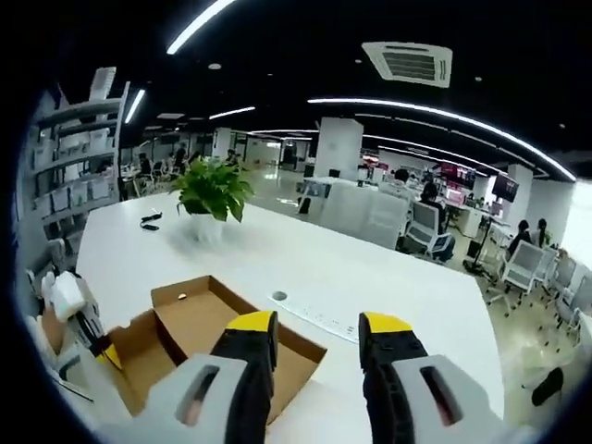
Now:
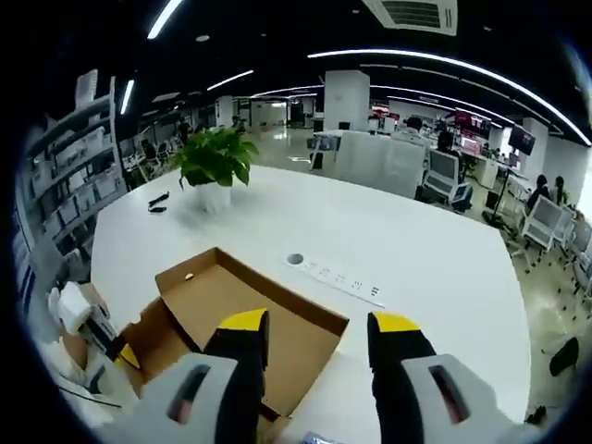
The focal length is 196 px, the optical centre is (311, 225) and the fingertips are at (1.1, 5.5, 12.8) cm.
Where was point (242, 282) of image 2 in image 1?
[231, 309]
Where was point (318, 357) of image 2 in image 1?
[299, 378]
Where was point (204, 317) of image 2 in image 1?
[196, 334]
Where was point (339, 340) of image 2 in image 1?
[316, 367]
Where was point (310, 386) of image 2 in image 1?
[286, 405]
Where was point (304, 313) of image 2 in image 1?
[286, 341]
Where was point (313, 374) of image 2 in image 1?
[292, 392]
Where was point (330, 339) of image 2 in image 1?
[309, 365]
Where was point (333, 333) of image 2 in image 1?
[311, 360]
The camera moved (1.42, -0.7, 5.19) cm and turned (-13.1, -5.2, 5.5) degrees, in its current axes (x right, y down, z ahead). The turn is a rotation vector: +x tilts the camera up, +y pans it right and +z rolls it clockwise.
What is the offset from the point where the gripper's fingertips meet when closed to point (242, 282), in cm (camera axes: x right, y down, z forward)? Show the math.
Match in image 1: (231, 309)
Lens distortion: too large to triangulate
Estimated depth ~ 34.1 cm
Right of the camera ~ -13.1 cm
Down from the camera ~ 10.8 cm
From the fingertips = (right, down, depth) - fingertips = (-13.1, 10.8, 34.1) - (1.1, 5.5, 12.8) = (-14.2, 5.3, 21.3) cm
Is that point where the fingertips would close? no
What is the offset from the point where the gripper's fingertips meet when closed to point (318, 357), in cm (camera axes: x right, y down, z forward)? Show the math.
Match in image 1: (299, 378)
Lens distortion: too large to triangulate
Estimated depth ~ 22.5 cm
Right of the camera ~ 0.9 cm
Down from the camera ~ 18.3 cm
From the fingertips = (right, down, depth) - fingertips = (0.9, 18.3, 22.5) - (1.1, 5.5, 12.8) = (-0.2, 12.8, 9.7) cm
Is that point where the fingertips would close? no
